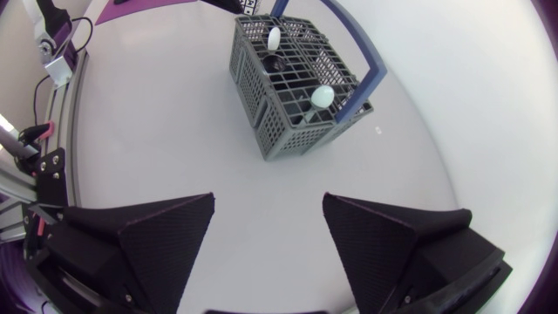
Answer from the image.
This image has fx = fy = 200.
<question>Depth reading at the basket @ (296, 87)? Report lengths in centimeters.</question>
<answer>~23.5 centimetres</answer>
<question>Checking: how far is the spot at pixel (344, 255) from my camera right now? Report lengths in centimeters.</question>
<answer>~7.7 centimetres</answer>
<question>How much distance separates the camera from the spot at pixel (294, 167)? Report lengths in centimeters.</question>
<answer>~32.3 centimetres</answer>
